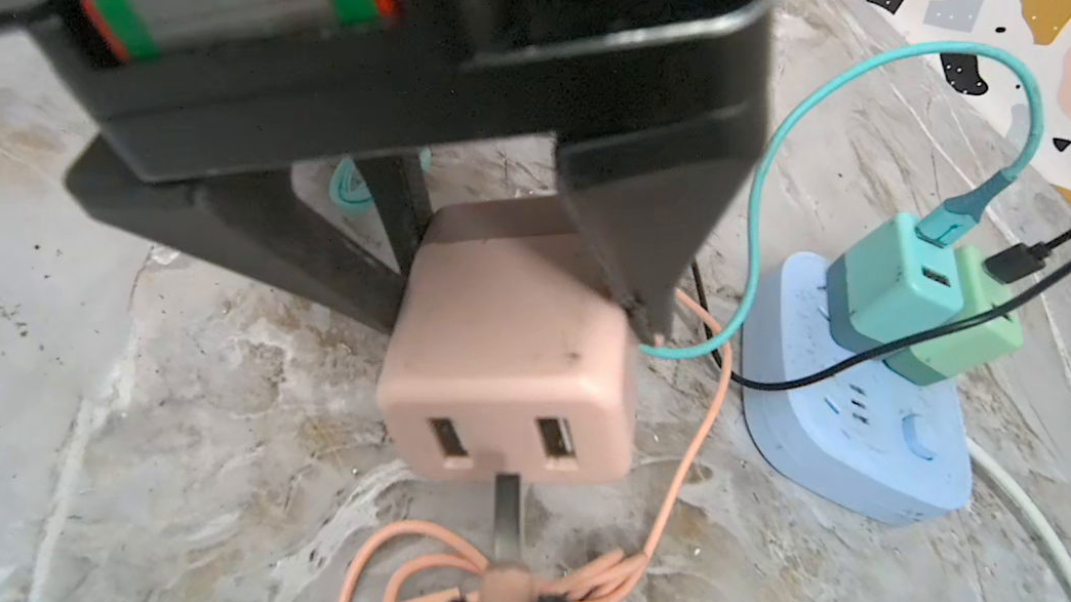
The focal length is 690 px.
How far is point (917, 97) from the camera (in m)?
0.518
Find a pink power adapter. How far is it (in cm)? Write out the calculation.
Pixel: (506, 377)
Endpoints: (390, 338), (633, 340)
Size in the image = √((633 - 390)² + (340 - 338)²) = 243 px
Actual size ≈ 4.0 cm
Distance from the camera = focal length × actual size / size in the image = 690 × 4.0 / 243 = 11.4 cm
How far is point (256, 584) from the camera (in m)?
0.194
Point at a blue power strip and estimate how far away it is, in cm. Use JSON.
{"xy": [862, 437], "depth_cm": 27.4}
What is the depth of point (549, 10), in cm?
6.1
